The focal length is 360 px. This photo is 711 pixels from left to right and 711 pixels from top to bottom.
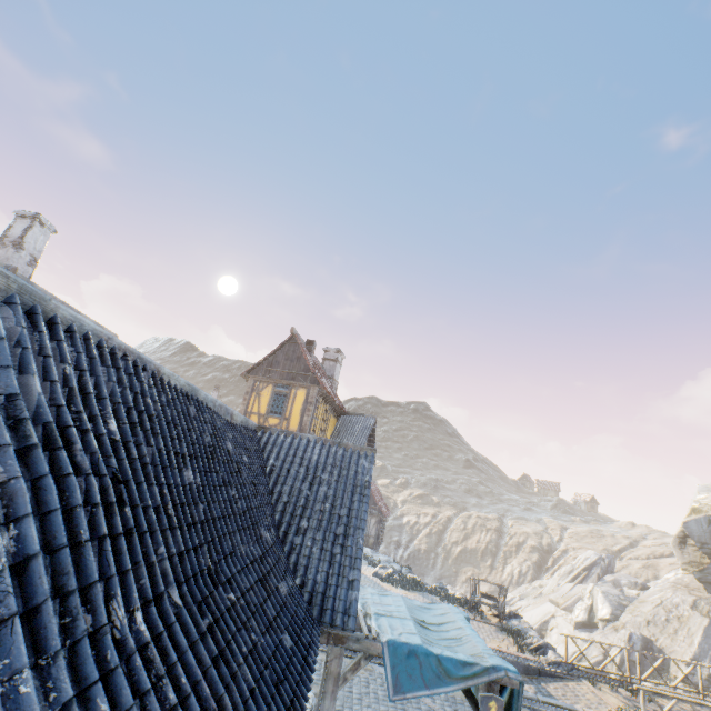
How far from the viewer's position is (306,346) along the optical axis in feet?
72.1

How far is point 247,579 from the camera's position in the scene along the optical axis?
4.23m

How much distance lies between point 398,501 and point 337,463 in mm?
75388

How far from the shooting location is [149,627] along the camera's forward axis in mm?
2297

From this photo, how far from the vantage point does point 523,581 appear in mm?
51406

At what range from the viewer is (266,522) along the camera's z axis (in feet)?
20.2

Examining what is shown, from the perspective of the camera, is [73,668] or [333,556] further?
[333,556]

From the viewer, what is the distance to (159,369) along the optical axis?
4.39 metres

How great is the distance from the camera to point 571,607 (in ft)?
128

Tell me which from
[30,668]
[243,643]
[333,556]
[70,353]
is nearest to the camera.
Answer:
[30,668]

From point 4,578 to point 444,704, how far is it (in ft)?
44.9

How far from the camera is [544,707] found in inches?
454

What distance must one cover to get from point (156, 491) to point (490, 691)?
6874 millimetres

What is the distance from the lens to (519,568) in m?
54.0

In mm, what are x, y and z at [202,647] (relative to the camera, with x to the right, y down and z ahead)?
(-1119, 2136, 2604)

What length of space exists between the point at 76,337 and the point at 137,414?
91 cm

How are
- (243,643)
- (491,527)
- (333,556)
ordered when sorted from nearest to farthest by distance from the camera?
(243,643) < (333,556) < (491,527)

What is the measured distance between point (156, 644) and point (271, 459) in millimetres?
6029

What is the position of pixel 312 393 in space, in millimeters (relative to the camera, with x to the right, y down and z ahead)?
(-2301, 2062, 19125)

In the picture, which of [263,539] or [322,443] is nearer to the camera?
[263,539]

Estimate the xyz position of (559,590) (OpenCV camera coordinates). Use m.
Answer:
(24.60, 28.36, 42.91)

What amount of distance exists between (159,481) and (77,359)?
4.25 feet

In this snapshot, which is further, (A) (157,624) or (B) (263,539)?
(B) (263,539)
